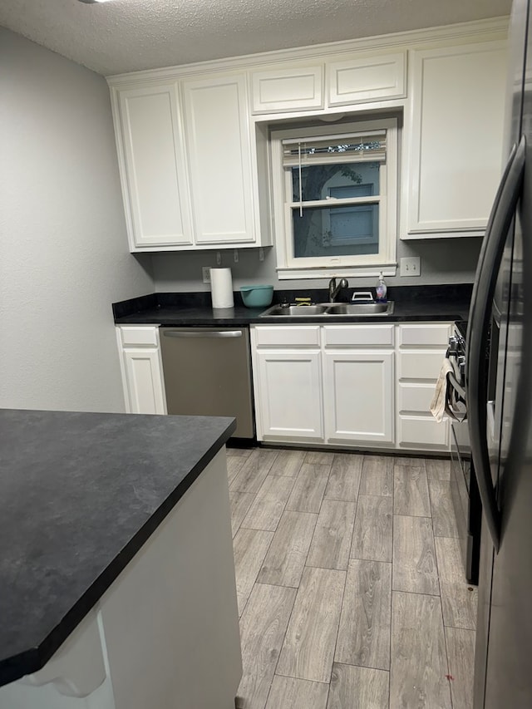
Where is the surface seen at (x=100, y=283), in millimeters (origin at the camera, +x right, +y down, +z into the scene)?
(-1040, -446, 3051)

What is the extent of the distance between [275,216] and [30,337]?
1784 millimetres

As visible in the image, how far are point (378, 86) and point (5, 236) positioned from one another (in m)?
2.15

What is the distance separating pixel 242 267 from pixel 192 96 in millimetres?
1130

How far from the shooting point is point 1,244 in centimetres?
231

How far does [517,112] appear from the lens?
0.73 meters

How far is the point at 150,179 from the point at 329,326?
1.54 meters

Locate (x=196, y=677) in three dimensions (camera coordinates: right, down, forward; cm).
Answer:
(-16, 73, 109)

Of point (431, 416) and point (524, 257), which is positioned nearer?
point (524, 257)

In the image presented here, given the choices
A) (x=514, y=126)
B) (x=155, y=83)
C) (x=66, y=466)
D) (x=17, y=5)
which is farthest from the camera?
(x=155, y=83)

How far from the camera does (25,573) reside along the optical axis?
2.34 ft

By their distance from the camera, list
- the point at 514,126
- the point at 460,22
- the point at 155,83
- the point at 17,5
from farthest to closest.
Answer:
1. the point at 155,83
2. the point at 460,22
3. the point at 17,5
4. the point at 514,126

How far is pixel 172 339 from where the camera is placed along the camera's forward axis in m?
3.12

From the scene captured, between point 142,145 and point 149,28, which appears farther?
point 142,145

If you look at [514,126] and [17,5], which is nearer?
[514,126]

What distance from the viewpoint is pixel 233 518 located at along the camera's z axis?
2410 millimetres

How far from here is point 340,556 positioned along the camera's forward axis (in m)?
2.07

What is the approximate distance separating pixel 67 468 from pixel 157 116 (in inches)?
106

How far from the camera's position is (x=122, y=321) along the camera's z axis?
3186mm

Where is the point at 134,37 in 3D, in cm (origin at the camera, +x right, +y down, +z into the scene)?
(-69, -165, 253)

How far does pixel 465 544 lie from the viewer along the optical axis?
6.14 ft

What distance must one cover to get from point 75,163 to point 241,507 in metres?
2.17

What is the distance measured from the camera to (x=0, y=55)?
7.51 feet
